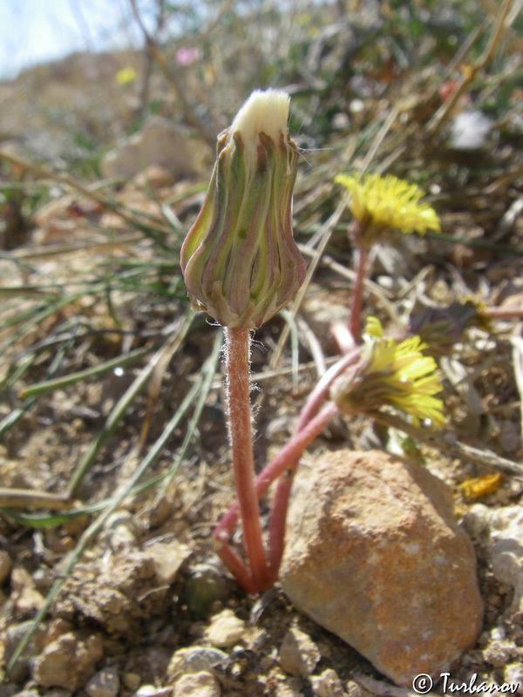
### Before I do anything, I need to know how wide the brown rock at (383, 562) is.
My estimate is 20 mm.

### Width across the hairy pink stem at (243, 447), please.
Close to 2 mm.

### How long is it, the hairy pink stem at (243, 447)?
29 mm or so.

### The dandelion bud length?
That's around 23 mm.

### the depth at the dandelion bud?
Roughly 86 mm.

